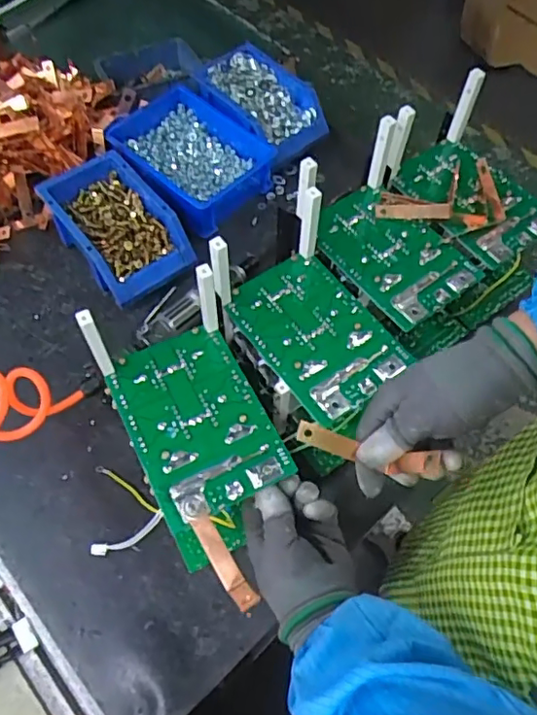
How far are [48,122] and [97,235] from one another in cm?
20.3

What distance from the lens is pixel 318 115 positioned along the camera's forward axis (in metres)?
0.788

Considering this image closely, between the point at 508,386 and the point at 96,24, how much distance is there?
888 millimetres

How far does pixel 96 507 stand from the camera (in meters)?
0.570

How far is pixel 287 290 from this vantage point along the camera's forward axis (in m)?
0.551

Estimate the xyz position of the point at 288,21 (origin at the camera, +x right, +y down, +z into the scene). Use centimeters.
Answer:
(7.3, -123.5, 208.1)

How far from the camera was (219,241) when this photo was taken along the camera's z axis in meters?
0.468

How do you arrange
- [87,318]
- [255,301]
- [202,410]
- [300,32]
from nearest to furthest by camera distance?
[87,318], [202,410], [255,301], [300,32]

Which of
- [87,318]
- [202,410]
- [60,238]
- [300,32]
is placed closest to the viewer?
[87,318]

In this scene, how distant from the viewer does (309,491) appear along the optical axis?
0.461 meters

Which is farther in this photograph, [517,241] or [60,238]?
[60,238]

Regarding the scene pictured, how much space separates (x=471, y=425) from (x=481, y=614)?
143 millimetres

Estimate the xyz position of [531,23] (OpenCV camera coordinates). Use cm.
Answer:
(97.6, -124.0, 210.0)

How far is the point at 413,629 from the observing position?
15.38 inches

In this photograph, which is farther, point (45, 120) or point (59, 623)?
point (45, 120)

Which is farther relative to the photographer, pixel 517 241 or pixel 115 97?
pixel 115 97

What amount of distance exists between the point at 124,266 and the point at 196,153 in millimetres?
231

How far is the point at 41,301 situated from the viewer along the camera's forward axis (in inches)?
27.24

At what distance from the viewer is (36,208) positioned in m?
0.740

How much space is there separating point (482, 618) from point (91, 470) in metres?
0.391

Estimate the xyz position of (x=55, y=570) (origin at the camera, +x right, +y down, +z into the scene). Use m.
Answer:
(-0.204, 0.205, 0.544)

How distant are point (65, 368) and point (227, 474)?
11.41 inches

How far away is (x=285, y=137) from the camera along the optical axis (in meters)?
0.779
